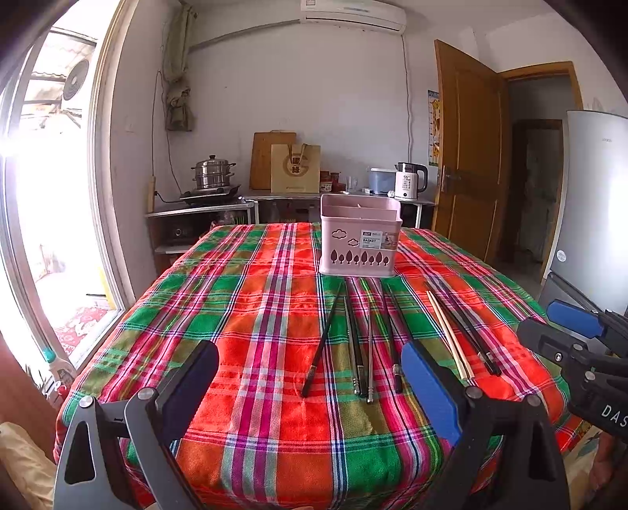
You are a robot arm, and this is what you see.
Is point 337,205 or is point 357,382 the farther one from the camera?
point 337,205
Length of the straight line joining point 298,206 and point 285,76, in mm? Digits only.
1054
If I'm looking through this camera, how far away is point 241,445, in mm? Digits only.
152
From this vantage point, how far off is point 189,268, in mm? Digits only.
455
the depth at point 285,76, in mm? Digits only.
1338
